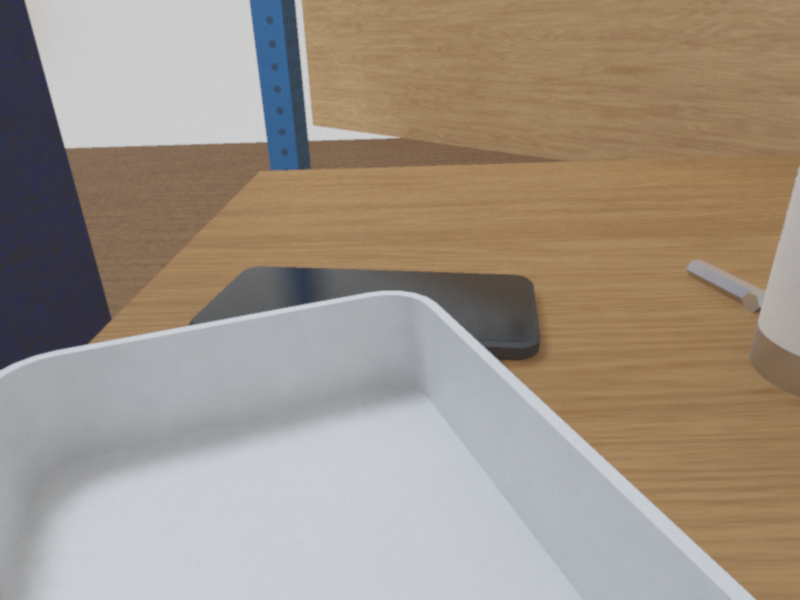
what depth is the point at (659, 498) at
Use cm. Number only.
15.8
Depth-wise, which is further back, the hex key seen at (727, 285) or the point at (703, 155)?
point at (703, 155)
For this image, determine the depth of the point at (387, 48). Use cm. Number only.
433.2
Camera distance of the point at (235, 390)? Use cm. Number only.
18.6
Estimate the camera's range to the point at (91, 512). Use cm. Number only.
15.6
